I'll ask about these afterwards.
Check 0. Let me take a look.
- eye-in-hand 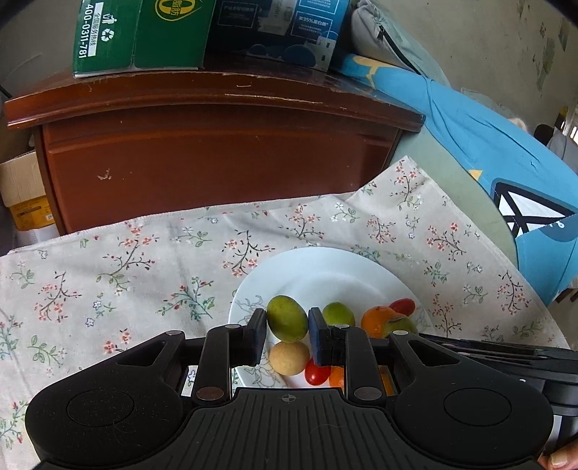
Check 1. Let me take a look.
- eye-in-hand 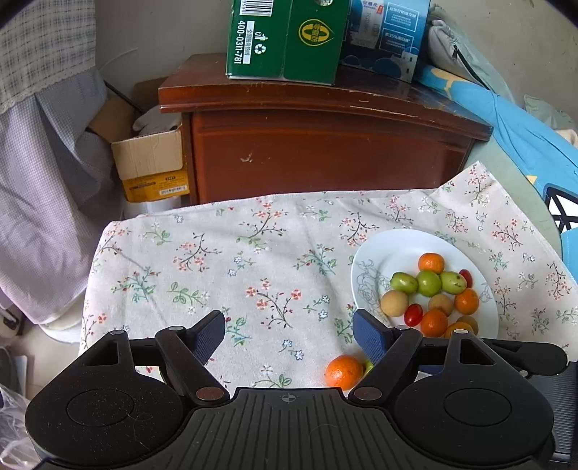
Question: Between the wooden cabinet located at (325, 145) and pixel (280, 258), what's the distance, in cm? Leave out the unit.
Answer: 15.2

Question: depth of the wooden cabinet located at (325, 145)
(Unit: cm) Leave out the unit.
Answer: 31.9

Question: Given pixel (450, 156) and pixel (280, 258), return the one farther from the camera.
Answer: pixel (450, 156)

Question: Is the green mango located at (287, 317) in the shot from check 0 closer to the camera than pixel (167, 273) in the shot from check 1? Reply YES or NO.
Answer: YES

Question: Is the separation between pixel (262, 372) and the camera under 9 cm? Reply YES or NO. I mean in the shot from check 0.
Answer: NO

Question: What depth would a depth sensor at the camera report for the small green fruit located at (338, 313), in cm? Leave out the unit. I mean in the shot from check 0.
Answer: 21.6

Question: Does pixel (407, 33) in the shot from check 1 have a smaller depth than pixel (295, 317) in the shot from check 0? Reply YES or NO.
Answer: NO

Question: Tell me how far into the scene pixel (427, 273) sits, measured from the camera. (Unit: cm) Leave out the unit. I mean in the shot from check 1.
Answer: 27.2

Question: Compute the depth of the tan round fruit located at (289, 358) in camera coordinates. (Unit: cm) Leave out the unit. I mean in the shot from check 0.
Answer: 18.2

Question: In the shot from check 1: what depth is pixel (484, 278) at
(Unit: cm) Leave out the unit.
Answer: 29.5

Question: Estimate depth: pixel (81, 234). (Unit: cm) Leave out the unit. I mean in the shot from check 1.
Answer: 35.2

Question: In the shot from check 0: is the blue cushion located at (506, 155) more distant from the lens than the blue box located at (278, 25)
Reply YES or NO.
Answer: NO

